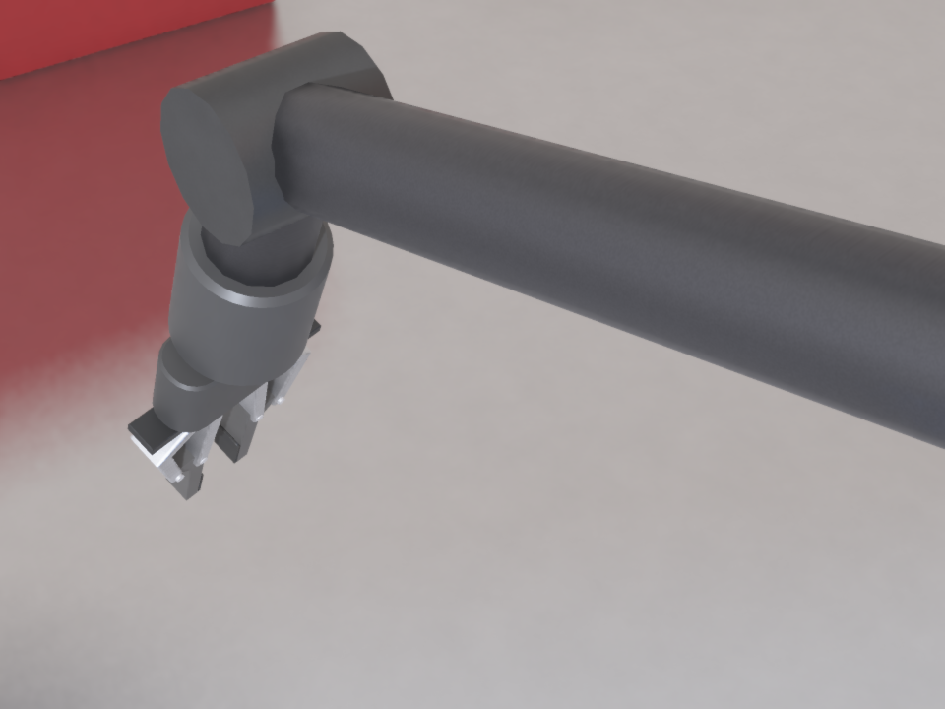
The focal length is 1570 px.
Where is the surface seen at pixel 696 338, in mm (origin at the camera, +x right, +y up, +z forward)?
(59, 4, 410)

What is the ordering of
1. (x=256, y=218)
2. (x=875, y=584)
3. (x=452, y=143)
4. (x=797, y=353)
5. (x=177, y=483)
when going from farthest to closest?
(x=875, y=584) > (x=177, y=483) > (x=256, y=218) > (x=452, y=143) > (x=797, y=353)

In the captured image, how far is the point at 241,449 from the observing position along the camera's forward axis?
82.4cm

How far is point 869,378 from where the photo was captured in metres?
0.37

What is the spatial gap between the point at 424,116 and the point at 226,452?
0.37m

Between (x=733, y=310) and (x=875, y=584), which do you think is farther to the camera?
(x=875, y=584)

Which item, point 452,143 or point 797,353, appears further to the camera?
point 452,143

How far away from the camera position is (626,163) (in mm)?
450

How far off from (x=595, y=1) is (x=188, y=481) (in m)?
2.24

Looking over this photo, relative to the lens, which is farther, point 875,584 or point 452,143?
point 875,584

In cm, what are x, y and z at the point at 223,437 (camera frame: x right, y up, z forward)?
(-13.1, -4.4, 82.4)

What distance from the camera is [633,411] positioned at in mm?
2048

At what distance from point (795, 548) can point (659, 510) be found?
0.17m

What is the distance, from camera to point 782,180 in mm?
2460

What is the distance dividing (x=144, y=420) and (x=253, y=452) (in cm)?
126.5

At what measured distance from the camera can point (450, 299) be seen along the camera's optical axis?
221.3cm

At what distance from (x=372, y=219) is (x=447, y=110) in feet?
6.93

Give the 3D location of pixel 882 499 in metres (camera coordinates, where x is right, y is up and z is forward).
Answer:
(0.508, -0.180, 1.939)

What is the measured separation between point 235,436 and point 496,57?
1.99 meters

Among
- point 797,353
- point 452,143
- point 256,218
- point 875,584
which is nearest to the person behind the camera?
point 797,353

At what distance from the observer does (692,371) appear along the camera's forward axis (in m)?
2.11

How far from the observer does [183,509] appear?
189.4cm

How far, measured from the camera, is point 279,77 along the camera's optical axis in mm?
549
